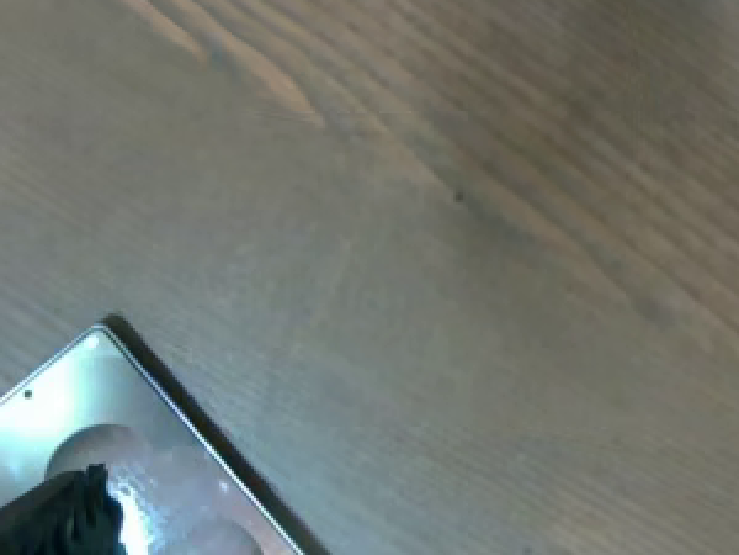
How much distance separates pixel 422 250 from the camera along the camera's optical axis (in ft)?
1.168

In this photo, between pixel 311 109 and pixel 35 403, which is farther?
pixel 311 109

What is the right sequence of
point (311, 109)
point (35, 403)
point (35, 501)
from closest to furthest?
point (35, 501) < point (35, 403) < point (311, 109)

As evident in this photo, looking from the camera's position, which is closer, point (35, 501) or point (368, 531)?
point (35, 501)

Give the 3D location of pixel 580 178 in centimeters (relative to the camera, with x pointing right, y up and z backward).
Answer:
(9.8, 4.6, -36.2)

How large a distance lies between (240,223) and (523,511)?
0.175m

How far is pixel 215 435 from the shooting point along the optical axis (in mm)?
346

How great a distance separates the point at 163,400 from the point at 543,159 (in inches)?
7.63

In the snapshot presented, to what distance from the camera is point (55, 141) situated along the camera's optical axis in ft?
1.156

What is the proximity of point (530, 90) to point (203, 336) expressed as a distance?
0.599 feet

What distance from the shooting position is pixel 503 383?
0.353 m

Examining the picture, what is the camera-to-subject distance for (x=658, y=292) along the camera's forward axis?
1.181 ft

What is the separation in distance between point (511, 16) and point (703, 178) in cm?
12.0

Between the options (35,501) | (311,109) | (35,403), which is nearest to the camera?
(35,501)

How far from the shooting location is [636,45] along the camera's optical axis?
36.8cm

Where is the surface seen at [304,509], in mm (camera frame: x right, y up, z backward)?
(-26, -97, -346)

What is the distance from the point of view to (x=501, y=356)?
35.4cm

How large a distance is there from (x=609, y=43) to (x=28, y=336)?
0.287 metres

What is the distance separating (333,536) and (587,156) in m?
0.202

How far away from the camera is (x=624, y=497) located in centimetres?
35.2

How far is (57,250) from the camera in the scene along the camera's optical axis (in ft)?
1.146

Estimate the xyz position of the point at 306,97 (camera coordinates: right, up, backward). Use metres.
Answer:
(-0.027, 0.080, -0.359)
